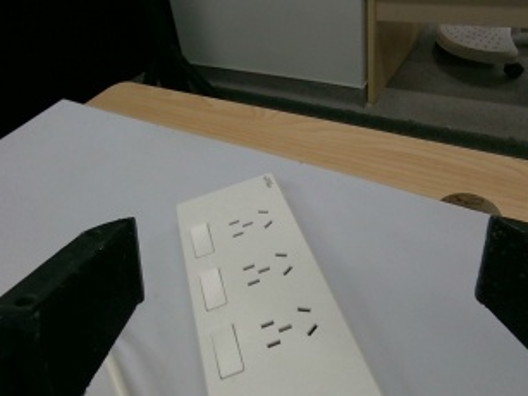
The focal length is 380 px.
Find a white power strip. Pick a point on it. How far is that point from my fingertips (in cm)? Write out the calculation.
Where the fingertips would meet: at (305, 228), depth ≈ 11.2 cm
White power strip: at (286, 365), depth ≈ 20.1 cm
Forward = object depth − fingertip depth = 20.1 − 11.2 = 8.9 cm
Right of the fingertips ≈ -0.3 cm
Down from the fingertips ≈ 7.9 cm
Straight-line distance = √(forward² + right² + down²) = √(8.9² + (-0.3)² + 7.9²) = 11.9 cm
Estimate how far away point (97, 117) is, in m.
0.488
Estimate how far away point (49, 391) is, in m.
0.061
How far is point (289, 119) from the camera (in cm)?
44.8
